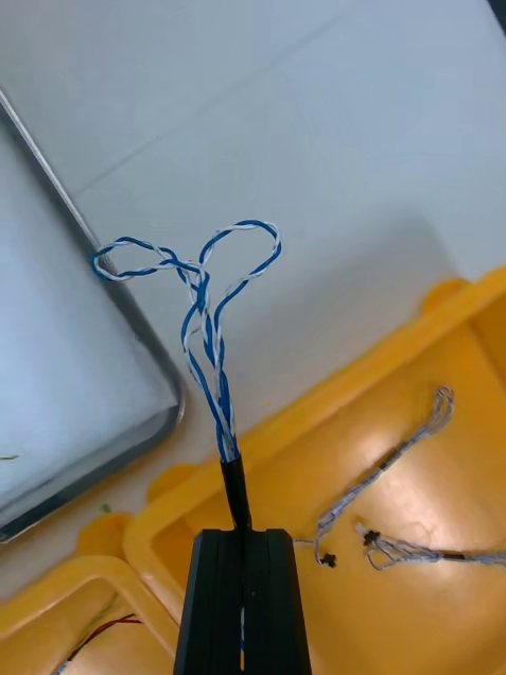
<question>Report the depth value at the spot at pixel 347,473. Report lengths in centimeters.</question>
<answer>~32 centimeters.</answer>
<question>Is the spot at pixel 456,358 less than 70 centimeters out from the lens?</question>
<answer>Yes.</answer>
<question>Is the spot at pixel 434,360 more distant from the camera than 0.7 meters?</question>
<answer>No.</answer>
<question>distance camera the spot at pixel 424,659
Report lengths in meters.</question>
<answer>~0.35 meters.</answer>
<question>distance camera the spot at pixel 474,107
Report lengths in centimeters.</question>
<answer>~31 centimeters.</answer>
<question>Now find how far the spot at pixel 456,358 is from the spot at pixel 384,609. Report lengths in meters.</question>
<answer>~0.21 meters.</answer>
